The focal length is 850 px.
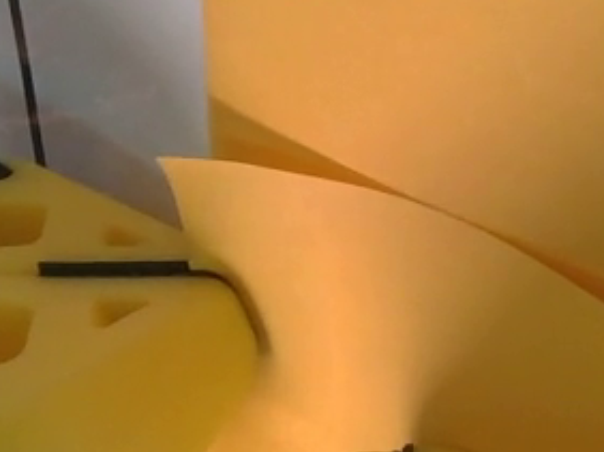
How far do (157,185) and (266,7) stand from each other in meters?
0.04

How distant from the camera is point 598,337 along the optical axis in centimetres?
7.2

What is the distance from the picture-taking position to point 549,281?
7.4 cm

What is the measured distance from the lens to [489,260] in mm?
79

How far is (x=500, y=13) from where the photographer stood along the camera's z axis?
0.07 metres

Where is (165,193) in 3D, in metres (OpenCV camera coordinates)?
(-0.019, -0.005, 0.122)

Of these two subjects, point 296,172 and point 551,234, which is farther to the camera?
point 296,172

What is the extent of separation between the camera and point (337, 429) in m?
0.10

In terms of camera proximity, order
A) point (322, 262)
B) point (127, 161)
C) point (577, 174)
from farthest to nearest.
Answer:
point (127, 161)
point (322, 262)
point (577, 174)

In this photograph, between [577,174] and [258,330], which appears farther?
[258,330]

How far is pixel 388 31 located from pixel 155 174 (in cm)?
5.2

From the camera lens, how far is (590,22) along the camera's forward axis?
65 millimetres

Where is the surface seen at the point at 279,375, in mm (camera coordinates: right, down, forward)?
(-3, 19, 110)

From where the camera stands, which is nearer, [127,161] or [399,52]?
[399,52]

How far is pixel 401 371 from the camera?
0.302ft

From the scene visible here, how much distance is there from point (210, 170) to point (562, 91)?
5.2cm

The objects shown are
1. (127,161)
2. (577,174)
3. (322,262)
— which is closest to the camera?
(577,174)

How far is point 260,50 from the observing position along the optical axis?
0.10m

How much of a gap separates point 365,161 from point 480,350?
0.074ft

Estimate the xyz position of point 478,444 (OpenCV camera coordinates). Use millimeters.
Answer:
(18, 22, 87)

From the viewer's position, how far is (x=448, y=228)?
8.2 cm
